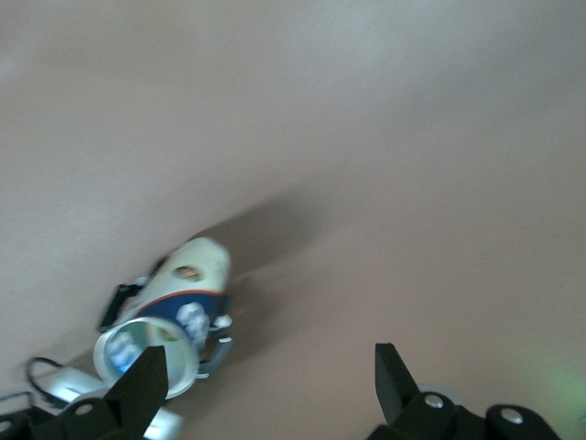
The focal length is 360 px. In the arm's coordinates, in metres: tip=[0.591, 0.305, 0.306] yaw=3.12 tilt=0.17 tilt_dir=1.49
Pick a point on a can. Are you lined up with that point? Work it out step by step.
Can: at (174, 308)
Spot straight below the gripper: (286, 200)
Gap right in the picture ~ -0.095 m
Gap up in the picture ~ -0.054 m
Picture right, in the arm's axes = (cos(yaw), sin(yaw)) = (cos(3.12), sin(3.12)) = (-1.000, 0.022)
Picture up, in the arm's axes = (-sin(yaw), cos(yaw)) = (-0.022, -1.000)
Move = gap right * picture right + gap up * picture up = -0.095 * (-1.000, 0.022) + (-0.054) * (-0.022, -1.000) = (0.096, 0.052) m
Goal = tip + move = (0.591, 0.305) + (0.096, 0.052) = (0.687, 0.357) m
Length of the move = sqrt(0.096**2 + 0.052**2) = 0.109 m
Lined up (within 0.02 m)? 0.109 >= 0.02, so no
